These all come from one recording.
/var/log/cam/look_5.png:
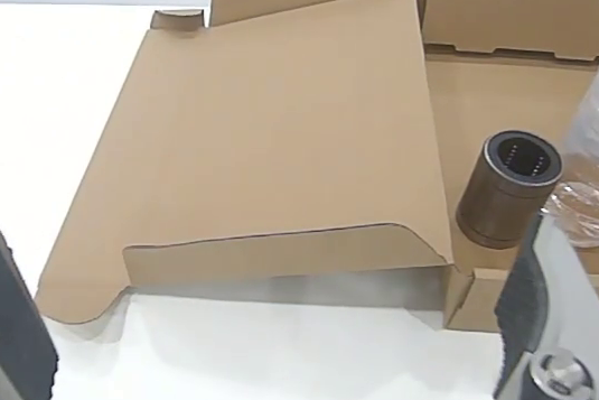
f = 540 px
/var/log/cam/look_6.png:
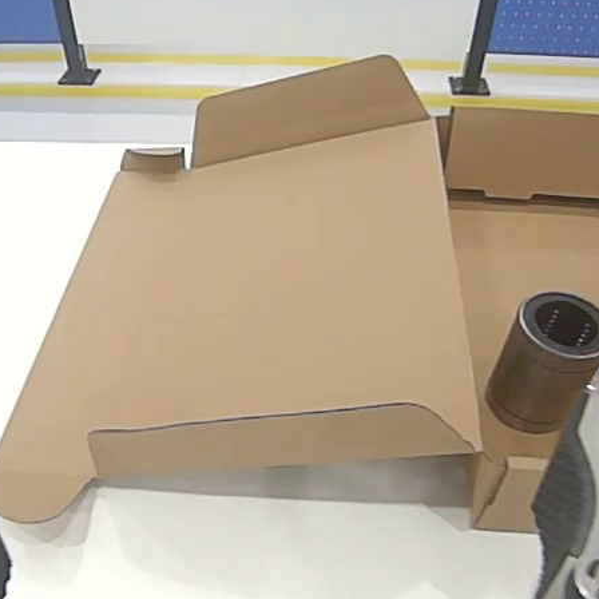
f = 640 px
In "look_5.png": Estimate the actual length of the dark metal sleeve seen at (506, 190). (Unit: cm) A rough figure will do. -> 8 centimetres
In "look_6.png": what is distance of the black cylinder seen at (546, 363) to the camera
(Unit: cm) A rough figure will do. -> 34 centimetres
